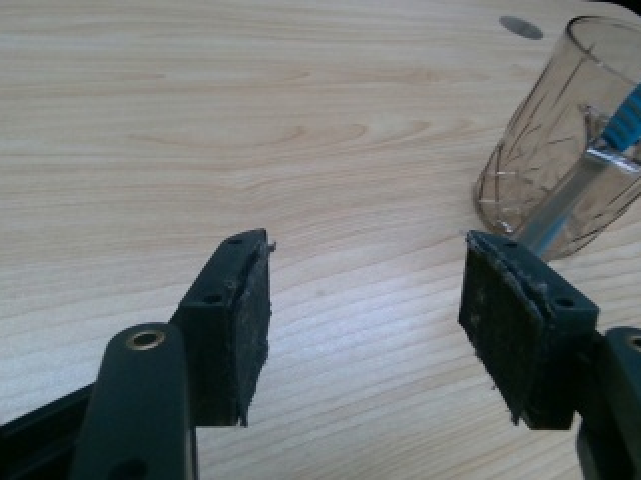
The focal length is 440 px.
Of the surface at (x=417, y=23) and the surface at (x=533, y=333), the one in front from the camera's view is the surface at (x=533, y=333).
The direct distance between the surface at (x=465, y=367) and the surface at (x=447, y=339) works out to 14 millimeters.
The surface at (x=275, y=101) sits 281 millimeters from the camera.
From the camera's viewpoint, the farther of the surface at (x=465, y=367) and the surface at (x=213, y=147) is the surface at (x=213, y=147).
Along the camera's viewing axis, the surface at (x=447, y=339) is 195 millimeters out.
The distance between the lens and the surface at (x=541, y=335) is 71 millimeters.
